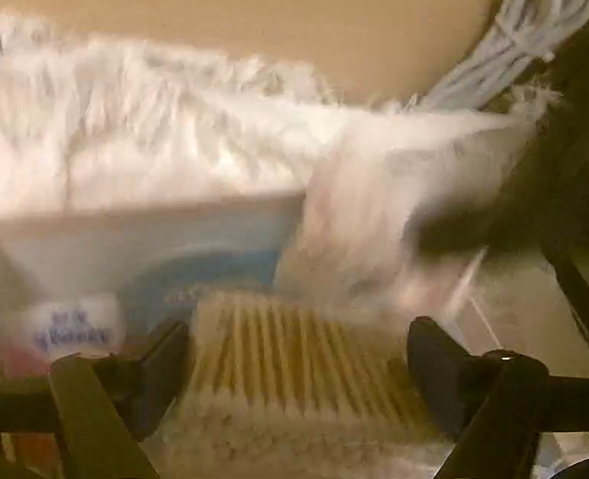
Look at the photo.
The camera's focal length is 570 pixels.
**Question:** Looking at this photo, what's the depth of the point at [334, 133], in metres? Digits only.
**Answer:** 0.330

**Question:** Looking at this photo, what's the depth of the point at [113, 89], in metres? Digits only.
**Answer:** 0.231

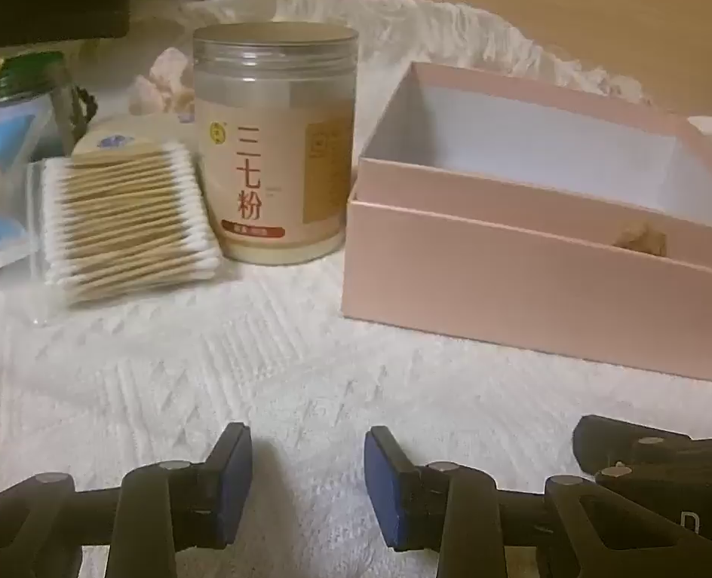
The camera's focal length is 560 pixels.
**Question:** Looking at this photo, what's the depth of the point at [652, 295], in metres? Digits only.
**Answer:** 0.197

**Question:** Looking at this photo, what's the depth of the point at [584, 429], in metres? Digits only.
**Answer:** 0.170

